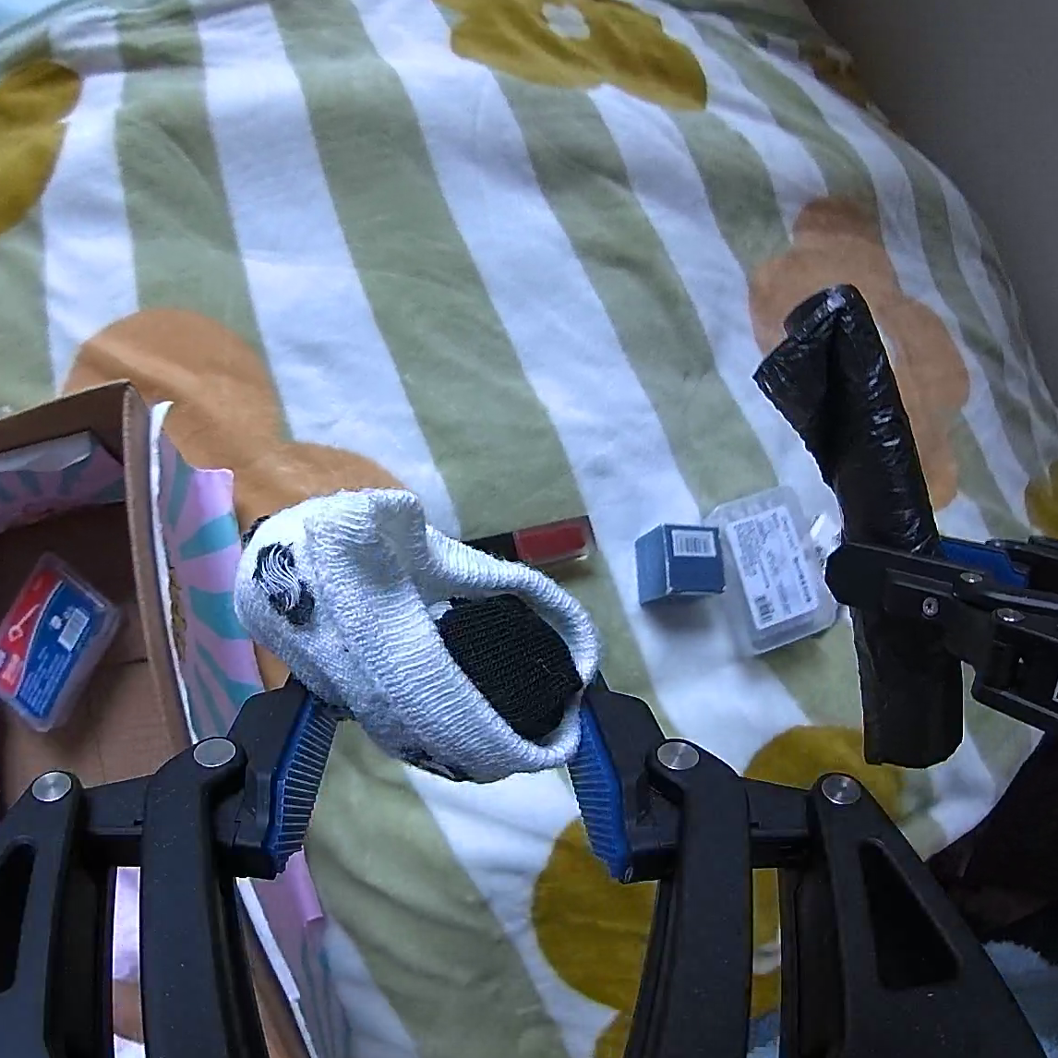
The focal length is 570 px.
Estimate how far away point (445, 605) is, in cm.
9.8
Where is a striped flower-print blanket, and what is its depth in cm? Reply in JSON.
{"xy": [481, 233], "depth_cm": 33.7}
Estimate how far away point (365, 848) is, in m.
0.239
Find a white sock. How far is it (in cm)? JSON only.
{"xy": [342, 578], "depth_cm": 8.6}
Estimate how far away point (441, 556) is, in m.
0.096
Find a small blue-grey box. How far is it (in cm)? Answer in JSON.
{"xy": [680, 561], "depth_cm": 26.6}
